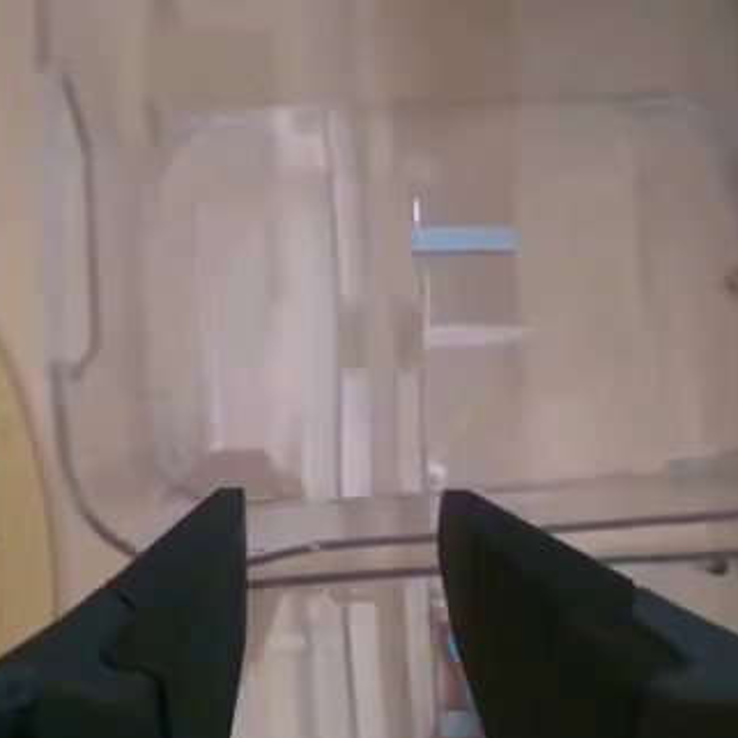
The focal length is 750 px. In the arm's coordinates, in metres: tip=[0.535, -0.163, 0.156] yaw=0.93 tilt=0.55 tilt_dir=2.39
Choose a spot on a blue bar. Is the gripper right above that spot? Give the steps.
Blue bar: pixel (435, 240)
Spot straight below the gripper: (261, 546)
Offset right in the image ≈ 0.064 m
Offset up in the image ≈ 0.111 m
Image right, in the arm's axes = (cos(yaw), sin(yaw)) = (cos(0.93), sin(0.93)) = (0.598, 0.802)
Image up, in the arm's axes = (-sin(yaw), cos(yaw)) = (-0.802, 0.598)
Move = offset right × image right + offset up × image up = 0.064 × (0.598, 0.802) + 0.111 × (-0.802, 0.598) = (-0.051, 0.118) m
Target = tip + move = (0.535, -0.163) + (-0.051, 0.118) = (0.484, -0.045) m
Distance to move = √((-0.051)² + 0.118²) = 0.129 m
Lined up (within 0.02 m)? 0.129 ≥ 0.02, so no
